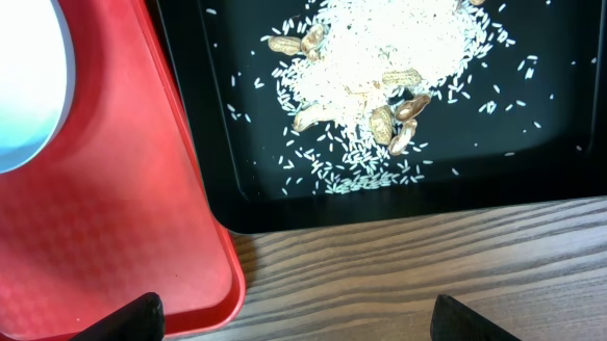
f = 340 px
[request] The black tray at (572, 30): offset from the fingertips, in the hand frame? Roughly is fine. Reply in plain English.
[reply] From the current fingertip position, the black tray at (572, 30) is reached by moving 17 cm to the right, 7 cm up and 16 cm forward.
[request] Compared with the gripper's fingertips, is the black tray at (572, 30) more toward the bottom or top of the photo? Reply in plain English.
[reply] The black tray at (572, 30) is closer to the top edge than the gripper's fingertips.
